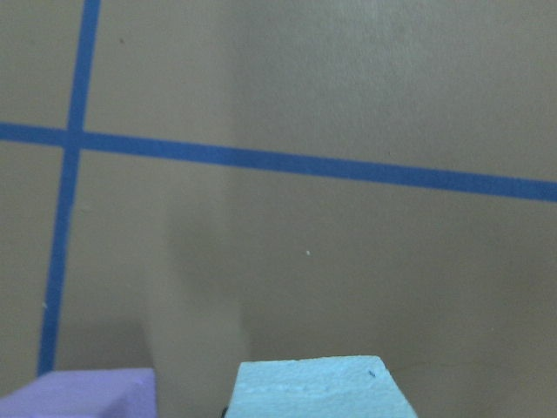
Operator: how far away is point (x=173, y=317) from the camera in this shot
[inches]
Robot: 8.6 inches
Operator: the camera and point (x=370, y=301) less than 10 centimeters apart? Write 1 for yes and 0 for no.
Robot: 0
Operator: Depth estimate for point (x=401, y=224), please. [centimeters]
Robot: 20.9 centimeters
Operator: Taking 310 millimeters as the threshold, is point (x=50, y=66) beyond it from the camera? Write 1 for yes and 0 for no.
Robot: 0
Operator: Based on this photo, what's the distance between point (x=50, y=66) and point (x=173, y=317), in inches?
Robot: 6.3 inches
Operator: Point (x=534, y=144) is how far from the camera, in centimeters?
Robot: 20.5 centimeters
